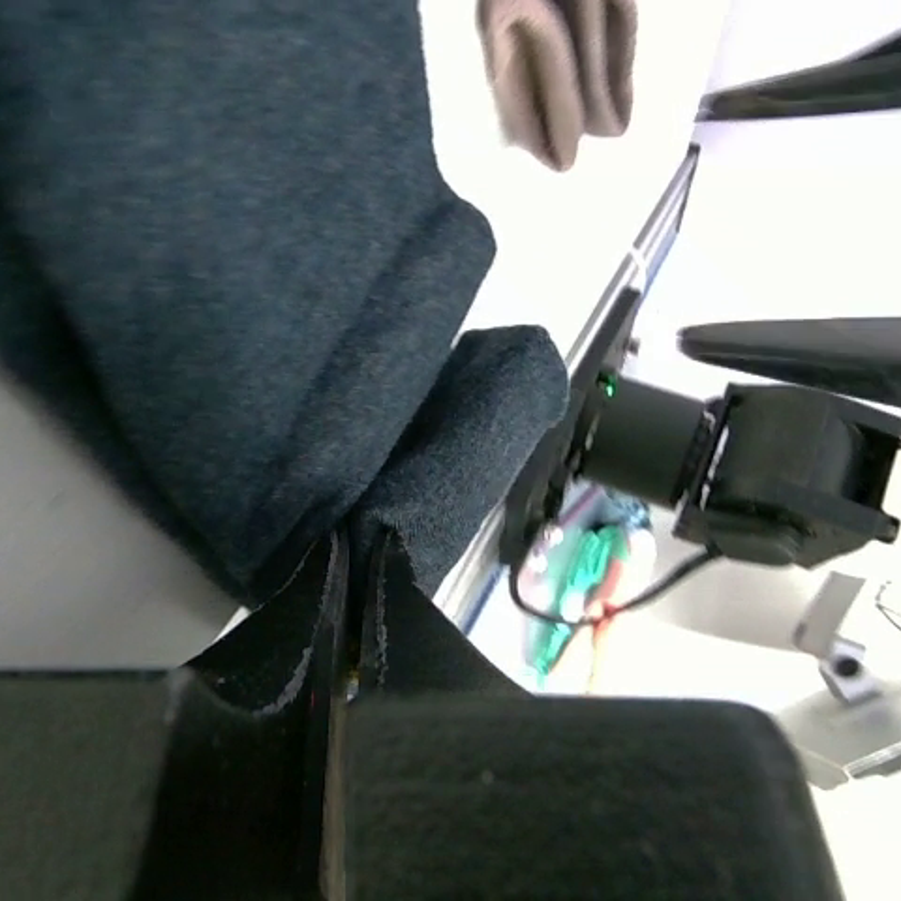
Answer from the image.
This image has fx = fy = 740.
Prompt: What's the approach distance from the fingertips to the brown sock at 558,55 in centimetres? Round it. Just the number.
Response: 8

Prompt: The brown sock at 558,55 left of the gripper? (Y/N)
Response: N.

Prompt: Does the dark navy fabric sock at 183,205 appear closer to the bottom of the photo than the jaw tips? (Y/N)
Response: N.

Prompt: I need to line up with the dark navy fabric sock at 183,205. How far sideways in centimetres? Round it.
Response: left: 2

